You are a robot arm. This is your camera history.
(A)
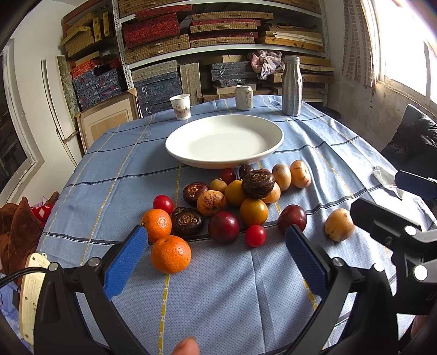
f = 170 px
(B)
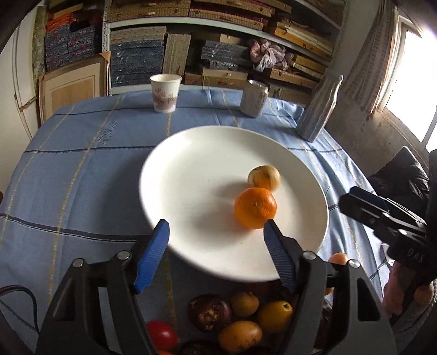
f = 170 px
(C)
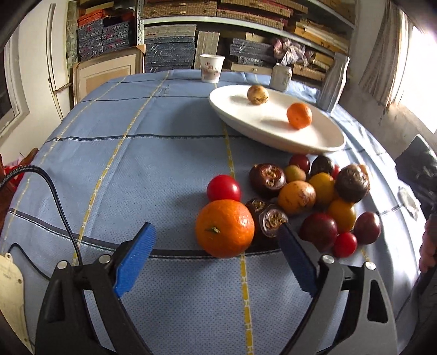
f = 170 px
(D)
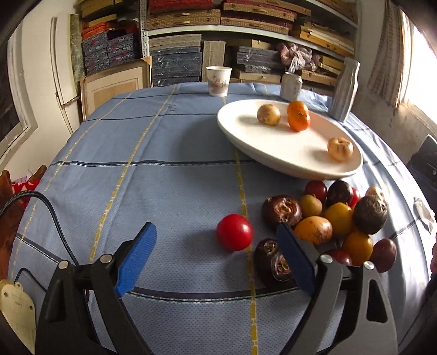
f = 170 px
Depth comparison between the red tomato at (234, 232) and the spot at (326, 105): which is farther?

the spot at (326, 105)

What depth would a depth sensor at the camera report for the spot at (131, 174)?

209 mm

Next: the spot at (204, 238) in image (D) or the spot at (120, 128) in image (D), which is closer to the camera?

the spot at (204, 238) in image (D)

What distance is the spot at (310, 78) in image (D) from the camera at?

1005 mm

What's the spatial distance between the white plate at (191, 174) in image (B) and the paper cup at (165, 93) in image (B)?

220 mm

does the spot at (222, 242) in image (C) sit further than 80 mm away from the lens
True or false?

true

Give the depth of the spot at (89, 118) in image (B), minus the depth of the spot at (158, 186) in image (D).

115 mm

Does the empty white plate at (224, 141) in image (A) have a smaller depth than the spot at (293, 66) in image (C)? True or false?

true

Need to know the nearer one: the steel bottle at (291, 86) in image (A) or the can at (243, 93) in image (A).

the steel bottle

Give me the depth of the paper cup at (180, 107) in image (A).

533 mm

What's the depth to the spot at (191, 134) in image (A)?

424 mm

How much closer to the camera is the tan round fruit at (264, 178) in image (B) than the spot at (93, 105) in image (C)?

85 mm

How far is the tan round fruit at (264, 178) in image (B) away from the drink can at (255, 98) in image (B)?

270 mm

